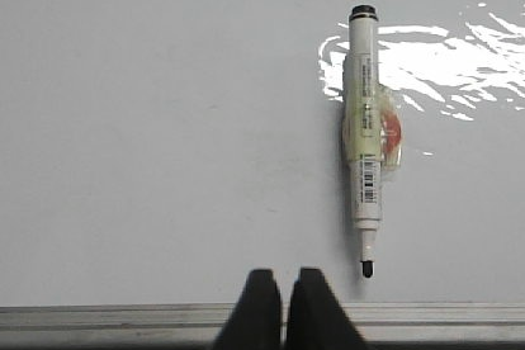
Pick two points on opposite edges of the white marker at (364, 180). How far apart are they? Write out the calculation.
True size: about 13.5 cm
Edge pixels: (357, 7), (369, 276)
Size in pixels = sqrt((369 - 357)^2 + (276 - 7)^2) = 269 px
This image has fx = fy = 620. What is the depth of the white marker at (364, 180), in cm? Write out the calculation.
Depth = focal length * true size / size in pixels = 620 * 13.5 / 269 = 31.1 cm
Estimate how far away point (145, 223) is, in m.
0.311
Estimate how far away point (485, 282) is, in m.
0.301
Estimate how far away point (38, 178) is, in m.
0.319
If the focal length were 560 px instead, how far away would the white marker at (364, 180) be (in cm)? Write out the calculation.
Depth = focal length * true size / size in pixels = 560 * 13.5 / 269 = 28.1 cm
